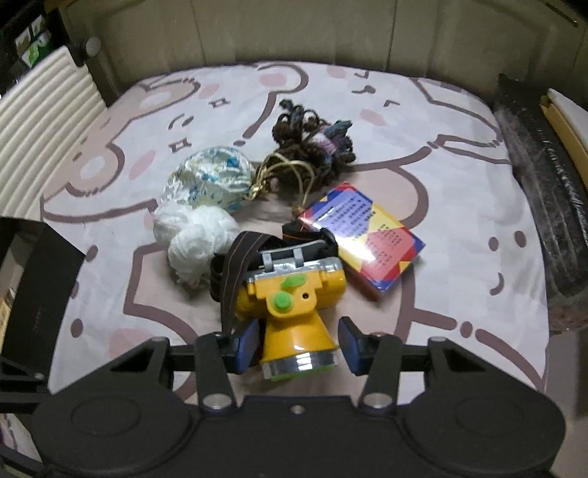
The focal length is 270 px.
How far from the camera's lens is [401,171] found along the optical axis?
263 millimetres

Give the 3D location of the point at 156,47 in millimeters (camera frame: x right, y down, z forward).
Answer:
(-299, -430, 385)

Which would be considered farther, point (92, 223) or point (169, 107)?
point (169, 107)

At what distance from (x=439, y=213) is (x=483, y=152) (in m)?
0.15

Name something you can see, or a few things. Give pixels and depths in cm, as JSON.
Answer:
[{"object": "bedsheet", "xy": [459, 206], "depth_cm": 24.1}]

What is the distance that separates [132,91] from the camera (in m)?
0.42

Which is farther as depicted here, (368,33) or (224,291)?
(368,33)

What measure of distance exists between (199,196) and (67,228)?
0.22 metres

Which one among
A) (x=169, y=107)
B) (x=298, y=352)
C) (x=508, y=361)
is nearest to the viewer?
(x=298, y=352)

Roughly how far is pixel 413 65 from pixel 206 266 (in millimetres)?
455

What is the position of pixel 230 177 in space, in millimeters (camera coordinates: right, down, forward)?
(-59, -66, 222)

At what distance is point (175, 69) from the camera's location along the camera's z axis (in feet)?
1.44

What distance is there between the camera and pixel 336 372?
0.18 m

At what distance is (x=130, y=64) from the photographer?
0.42 metres

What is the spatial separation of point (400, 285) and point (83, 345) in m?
0.29

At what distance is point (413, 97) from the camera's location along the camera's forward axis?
33.4cm

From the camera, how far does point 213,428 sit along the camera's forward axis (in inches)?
1.80

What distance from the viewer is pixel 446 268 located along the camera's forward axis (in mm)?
212
